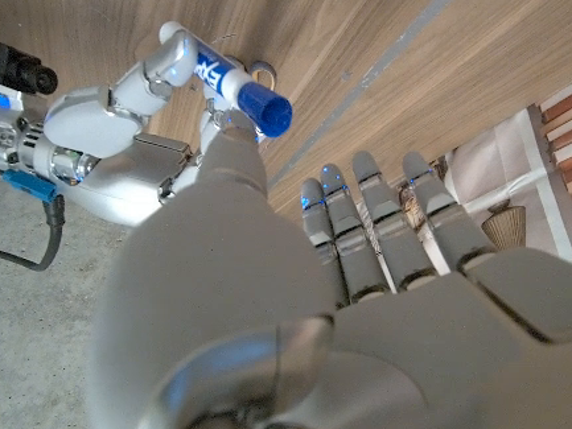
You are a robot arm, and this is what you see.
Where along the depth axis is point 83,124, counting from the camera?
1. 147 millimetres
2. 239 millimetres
2. 239 millimetres
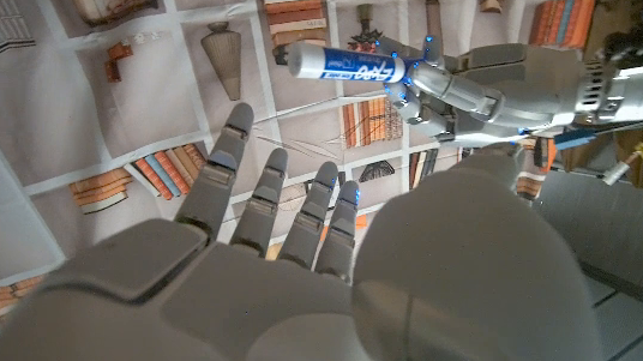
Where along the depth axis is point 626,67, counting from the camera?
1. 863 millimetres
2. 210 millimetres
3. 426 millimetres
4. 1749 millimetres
2. 210 millimetres
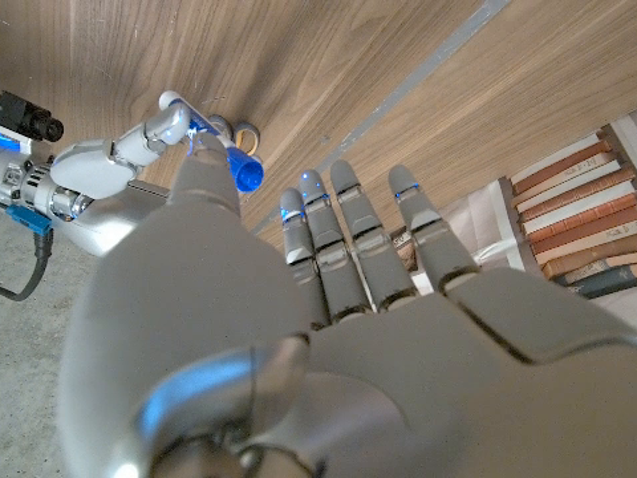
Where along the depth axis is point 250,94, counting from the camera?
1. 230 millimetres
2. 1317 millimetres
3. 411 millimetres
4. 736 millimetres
3. 411 millimetres
